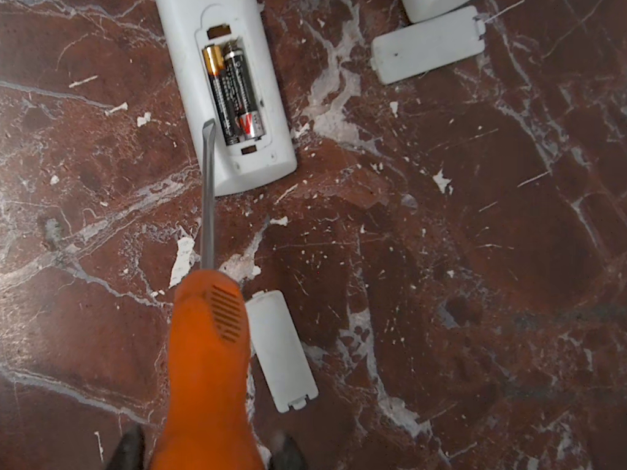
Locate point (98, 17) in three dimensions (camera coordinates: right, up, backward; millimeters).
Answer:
(-109, 105, -188)

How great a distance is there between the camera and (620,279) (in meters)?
0.326

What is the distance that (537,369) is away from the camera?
31.0cm

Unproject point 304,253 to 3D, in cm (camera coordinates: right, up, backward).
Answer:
(-0.8, -1.0, -24.3)

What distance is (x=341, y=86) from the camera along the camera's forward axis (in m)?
0.242

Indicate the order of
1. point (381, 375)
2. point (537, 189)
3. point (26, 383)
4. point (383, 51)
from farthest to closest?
point (537, 189)
point (381, 375)
point (383, 51)
point (26, 383)

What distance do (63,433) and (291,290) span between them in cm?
14.5

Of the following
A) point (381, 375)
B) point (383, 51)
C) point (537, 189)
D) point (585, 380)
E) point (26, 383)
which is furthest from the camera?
point (585, 380)

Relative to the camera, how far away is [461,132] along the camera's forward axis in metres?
0.273

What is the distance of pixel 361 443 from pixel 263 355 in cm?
8.3

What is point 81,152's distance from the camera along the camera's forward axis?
191 mm

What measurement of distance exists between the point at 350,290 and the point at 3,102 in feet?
0.695

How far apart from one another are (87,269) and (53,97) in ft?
0.283

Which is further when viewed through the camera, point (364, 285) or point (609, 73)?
point (609, 73)

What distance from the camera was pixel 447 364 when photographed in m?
0.285

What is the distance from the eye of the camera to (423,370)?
280 mm

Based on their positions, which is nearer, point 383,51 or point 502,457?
point 383,51

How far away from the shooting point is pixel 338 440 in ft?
0.863

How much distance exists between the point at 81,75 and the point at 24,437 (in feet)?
0.599

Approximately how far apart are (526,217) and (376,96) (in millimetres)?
118

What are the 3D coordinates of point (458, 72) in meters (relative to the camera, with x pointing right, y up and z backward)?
(0.079, 0.089, -0.269)

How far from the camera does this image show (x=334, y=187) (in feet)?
0.809
